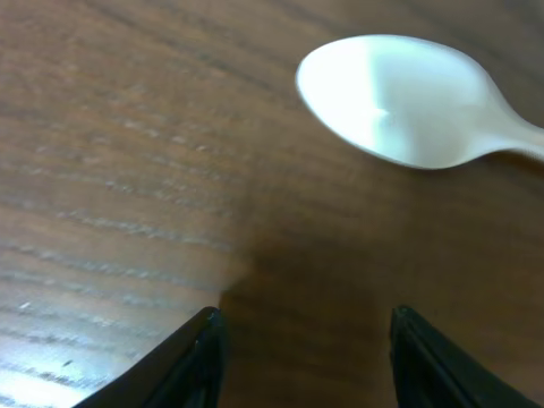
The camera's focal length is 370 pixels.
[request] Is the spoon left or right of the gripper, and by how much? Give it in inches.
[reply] right: 1.0
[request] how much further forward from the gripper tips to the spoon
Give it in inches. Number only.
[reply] 1.0
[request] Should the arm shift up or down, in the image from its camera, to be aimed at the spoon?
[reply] up
